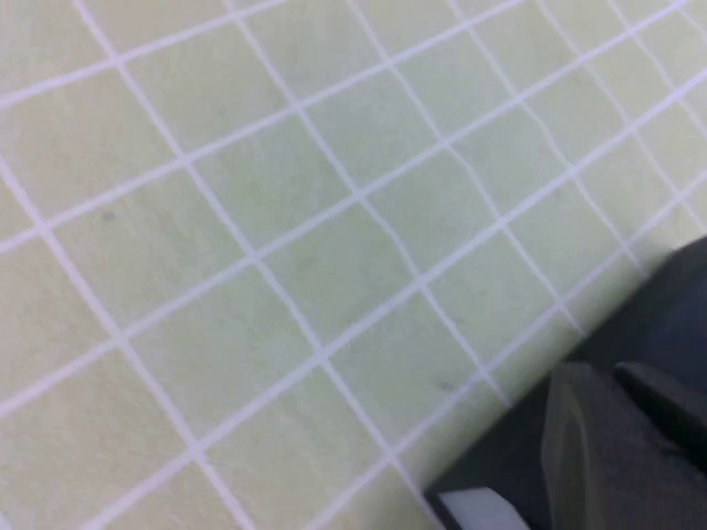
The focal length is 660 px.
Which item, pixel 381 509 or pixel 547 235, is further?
pixel 547 235

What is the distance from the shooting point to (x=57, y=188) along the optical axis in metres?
0.205

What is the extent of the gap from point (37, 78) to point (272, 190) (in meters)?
0.082

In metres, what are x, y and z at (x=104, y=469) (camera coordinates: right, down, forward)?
(-0.068, 0.054, 0.187)

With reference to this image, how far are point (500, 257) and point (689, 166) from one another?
0.413ft

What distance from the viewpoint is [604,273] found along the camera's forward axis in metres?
0.273

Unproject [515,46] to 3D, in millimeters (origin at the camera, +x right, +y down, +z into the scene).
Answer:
(72, -99, 291)

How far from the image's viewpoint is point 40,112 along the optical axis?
21.0cm

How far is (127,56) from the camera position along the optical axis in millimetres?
228

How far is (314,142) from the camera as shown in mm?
246

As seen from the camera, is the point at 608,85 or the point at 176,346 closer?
the point at 176,346

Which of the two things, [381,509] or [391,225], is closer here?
[381,509]

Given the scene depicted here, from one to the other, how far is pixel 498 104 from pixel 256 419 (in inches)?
6.41

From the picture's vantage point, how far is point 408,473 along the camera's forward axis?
218mm

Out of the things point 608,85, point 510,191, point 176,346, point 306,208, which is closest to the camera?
point 176,346

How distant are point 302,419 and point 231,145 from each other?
3.83 inches

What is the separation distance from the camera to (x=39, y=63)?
8.46 inches

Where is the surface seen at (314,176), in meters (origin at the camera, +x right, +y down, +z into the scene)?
(-0.013, -0.036, 0.241)

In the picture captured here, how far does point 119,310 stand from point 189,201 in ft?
0.142

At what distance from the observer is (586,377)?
0.105 m

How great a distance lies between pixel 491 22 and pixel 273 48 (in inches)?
3.90

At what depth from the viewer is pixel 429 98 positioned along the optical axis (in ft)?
0.864

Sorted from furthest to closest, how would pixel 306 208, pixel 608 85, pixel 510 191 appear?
pixel 608 85, pixel 510 191, pixel 306 208
